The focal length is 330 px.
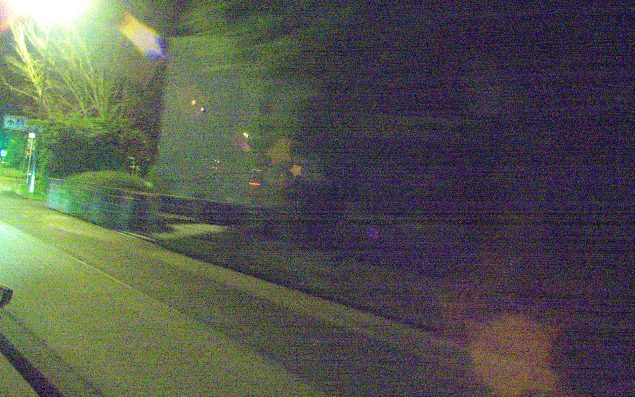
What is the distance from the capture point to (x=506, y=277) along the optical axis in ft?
18.4

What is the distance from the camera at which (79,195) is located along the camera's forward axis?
10139 mm

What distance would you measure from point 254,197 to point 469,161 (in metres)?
7.63

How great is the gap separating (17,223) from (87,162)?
12.5 meters

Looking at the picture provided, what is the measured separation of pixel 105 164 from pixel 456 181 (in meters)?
17.3

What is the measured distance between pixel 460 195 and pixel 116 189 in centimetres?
1021

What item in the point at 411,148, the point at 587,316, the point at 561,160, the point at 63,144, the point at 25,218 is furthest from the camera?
the point at 63,144

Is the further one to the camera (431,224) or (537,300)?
(431,224)

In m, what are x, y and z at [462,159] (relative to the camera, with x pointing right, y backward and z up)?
(4.80, -10.92, 1.54)

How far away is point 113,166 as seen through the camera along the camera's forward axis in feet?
61.6

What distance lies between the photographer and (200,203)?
42.7 feet

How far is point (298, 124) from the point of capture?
5.95 m

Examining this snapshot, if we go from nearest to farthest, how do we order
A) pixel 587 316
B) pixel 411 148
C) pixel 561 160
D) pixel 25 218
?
pixel 587 316 → pixel 561 160 → pixel 25 218 → pixel 411 148

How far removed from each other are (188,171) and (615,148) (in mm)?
13257

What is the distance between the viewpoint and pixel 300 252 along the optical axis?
279 inches

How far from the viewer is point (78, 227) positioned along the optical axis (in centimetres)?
834

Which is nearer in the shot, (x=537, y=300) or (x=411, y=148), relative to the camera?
(x=537, y=300)

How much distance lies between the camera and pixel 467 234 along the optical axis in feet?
30.9

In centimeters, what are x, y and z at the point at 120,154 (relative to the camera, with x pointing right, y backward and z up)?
(-1072, -1766, 275)

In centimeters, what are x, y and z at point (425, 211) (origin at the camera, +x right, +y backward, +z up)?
(471, -1442, -16)

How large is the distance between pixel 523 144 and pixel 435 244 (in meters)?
6.58

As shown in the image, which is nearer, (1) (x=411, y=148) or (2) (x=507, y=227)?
(2) (x=507, y=227)

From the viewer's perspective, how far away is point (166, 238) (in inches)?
321
